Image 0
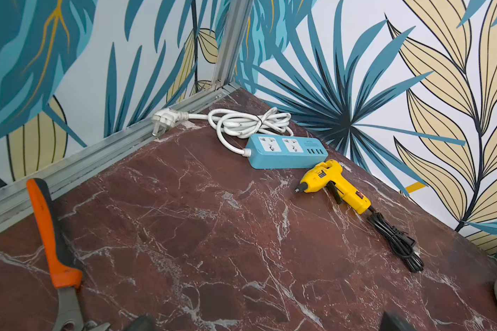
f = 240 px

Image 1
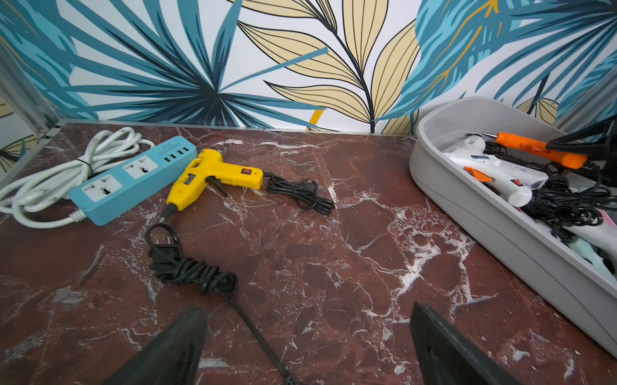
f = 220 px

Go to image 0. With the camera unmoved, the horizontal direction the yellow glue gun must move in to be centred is left.
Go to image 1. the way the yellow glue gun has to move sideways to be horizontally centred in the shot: right.
